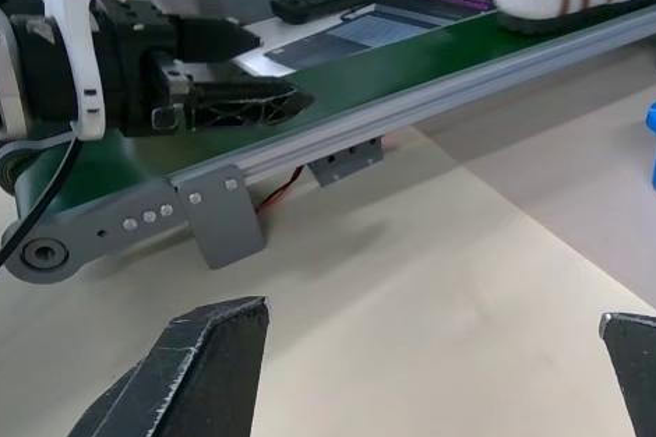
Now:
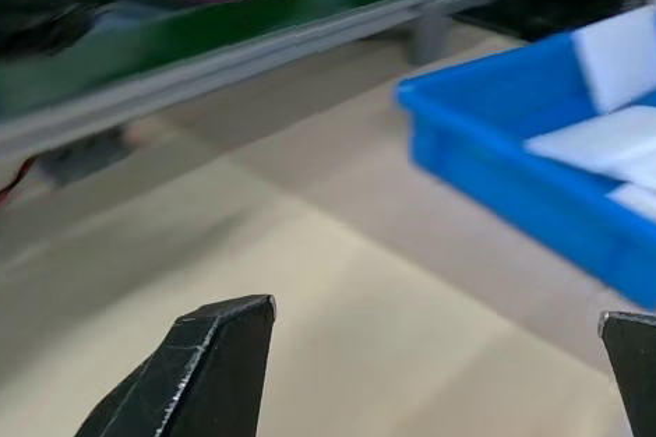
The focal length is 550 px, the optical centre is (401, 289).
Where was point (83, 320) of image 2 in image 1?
[333, 308]
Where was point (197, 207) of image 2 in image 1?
[435, 215]
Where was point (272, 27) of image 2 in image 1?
[525, 42]
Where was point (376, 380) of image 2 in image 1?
[587, 414]
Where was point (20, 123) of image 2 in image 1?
[305, 135]
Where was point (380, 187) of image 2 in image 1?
[615, 211]
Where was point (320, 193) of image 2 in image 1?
[552, 212]
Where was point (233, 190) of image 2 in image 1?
[469, 201]
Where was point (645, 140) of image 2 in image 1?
out of view
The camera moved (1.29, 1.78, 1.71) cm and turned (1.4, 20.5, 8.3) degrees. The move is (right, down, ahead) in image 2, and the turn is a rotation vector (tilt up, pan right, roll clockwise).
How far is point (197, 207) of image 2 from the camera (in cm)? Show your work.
Match in image 1: (435, 215)
Lens distortion: small
With the camera's turn undone = (435, 215) rotated by (-1.4, -20.5, -8.3) degrees = (223, 236)
Shift in y = 236 - 207 = 29 px
Pixels from centre = 236 - 289 = -53 px
Depth = (focal length * move down - pixels from centre * move ahead) / shift = (550 * 1.78 - (-53) * 1.71) / 29 = (979 - (-90.63)) / 29 = 1069.63 / 29 = 36.9 cm
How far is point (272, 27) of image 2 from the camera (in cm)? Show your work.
Match in image 1: (525, 42)
Lens distortion: small
With the camera's turn undone = (525, 42) rotated by (-1.4, -20.5, -8.3) degrees = (291, 58)
Shift in y = 58 - 27 = 31 px
Pixels from centre = 58 - 289 = -231 px
Depth = (focal length * move down - pixels from centre * move ahead) / shift = (550 * 1.78 - (-231) * 1.71) / 31 = (979 - (-395.01)) / 31 = 1374.01 / 31 = 44.3 cm
